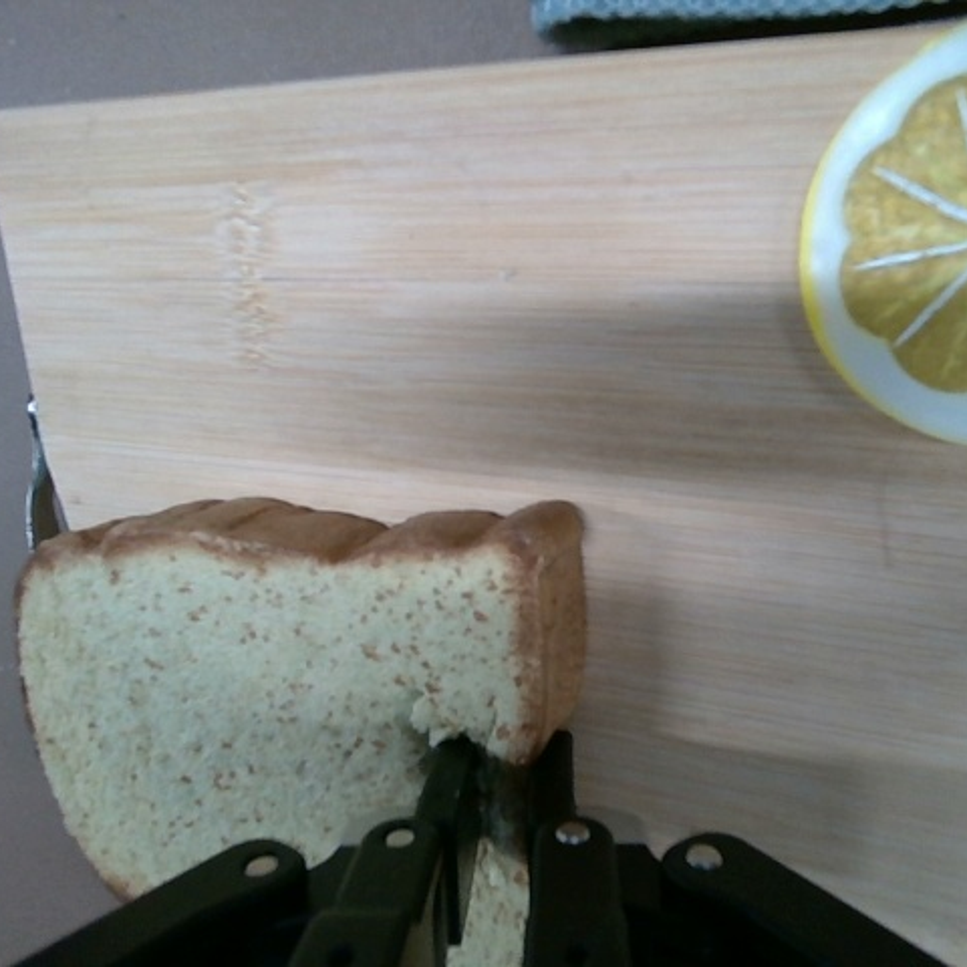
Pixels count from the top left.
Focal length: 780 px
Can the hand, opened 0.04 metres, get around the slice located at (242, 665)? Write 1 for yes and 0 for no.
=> 0
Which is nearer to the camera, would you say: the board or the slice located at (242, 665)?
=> the board
